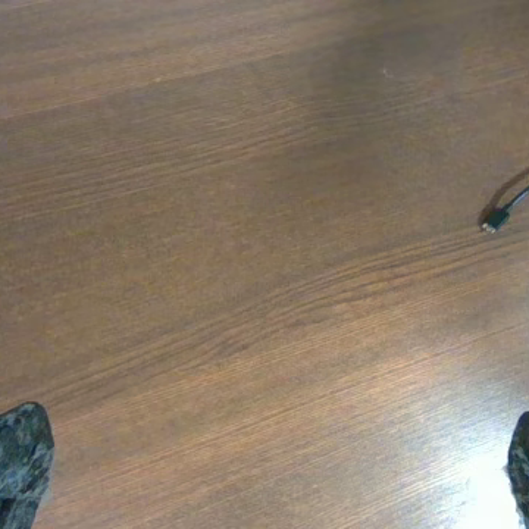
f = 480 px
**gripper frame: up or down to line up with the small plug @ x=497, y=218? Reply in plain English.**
Move down.

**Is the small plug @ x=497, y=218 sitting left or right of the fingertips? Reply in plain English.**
Looks like right.

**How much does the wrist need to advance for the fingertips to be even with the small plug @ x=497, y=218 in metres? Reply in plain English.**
Around 0.382 m to go.

